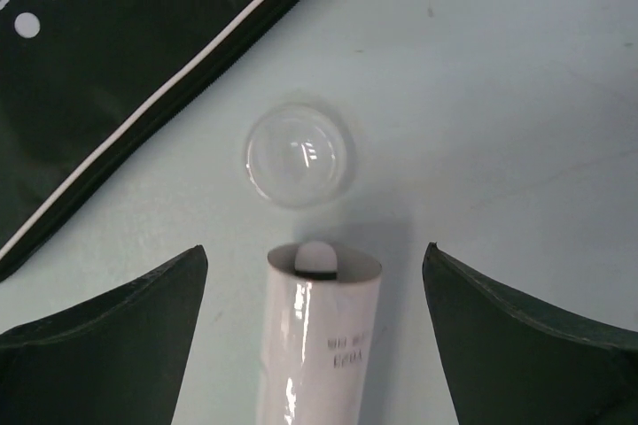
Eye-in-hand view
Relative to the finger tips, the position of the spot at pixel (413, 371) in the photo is lower.
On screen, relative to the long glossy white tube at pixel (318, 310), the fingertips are higher.
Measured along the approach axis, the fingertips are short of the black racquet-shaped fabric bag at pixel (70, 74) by 10 cm.
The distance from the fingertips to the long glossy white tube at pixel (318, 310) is 5 cm.
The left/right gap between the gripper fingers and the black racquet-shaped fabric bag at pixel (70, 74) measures 13 cm left.
